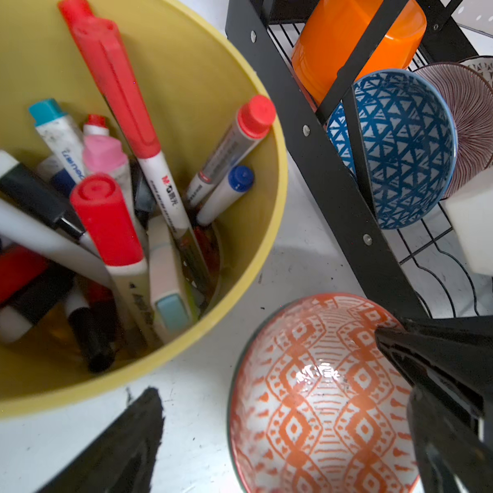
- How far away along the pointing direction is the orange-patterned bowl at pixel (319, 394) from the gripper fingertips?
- Roughly 4.8 cm.
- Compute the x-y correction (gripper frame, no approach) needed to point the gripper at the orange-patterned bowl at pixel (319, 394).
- Right: 2.3 cm, down: 6.3 cm.
